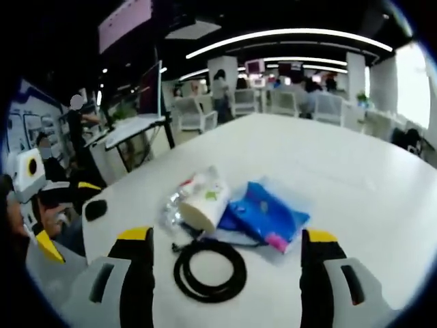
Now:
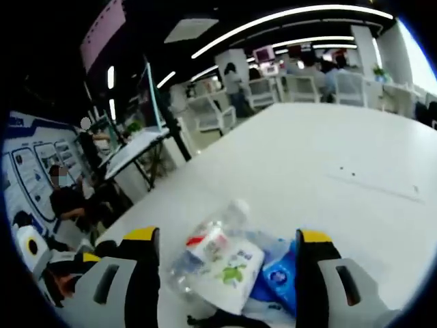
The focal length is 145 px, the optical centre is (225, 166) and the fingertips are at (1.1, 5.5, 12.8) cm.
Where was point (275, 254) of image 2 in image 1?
[238, 196]
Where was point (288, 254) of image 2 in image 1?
[247, 196]
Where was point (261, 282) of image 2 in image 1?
[228, 213]
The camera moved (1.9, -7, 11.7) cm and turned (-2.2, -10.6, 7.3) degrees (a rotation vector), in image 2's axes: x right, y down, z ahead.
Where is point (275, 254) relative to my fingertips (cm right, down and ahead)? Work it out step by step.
Same point in image 1: (238, 196)
Lens distortion: too large to triangulate
Estimated depth ≈ 16.6 cm
Right of the camera ≈ 6.9 cm
Down from the camera ≈ 12.2 cm
Offset = (right, down, depth) − fingertips = (6.9, 12.2, 16.6) − (1.1, 5.5, 12.8) = (5.8, 6.7, 3.8) cm
Between the fingers? no
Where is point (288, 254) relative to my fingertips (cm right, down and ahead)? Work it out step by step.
Same point in image 1: (247, 196)
Lens distortion: too large to triangulate
Estimated depth ≈ 13.9 cm
Right of the camera ≈ 7.6 cm
Down from the camera ≈ 10.6 cm
Offset = (right, down, depth) − fingertips = (7.6, 10.6, 13.9) − (1.1, 5.5, 12.8) = (6.5, 5.1, 1.1) cm
Between the fingers? no
